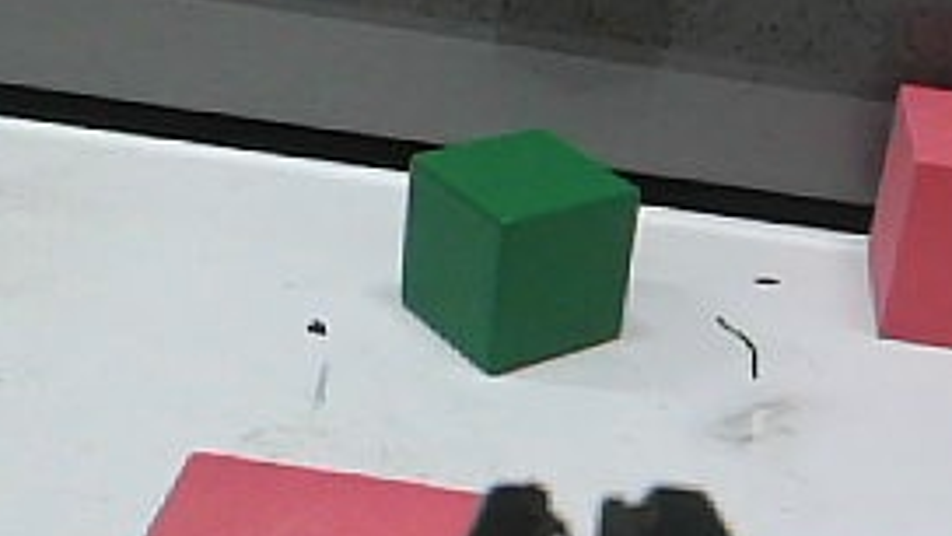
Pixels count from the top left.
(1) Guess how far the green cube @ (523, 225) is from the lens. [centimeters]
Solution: Roughly 46cm.
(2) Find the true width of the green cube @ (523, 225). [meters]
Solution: About 0.06m, judging by the image.
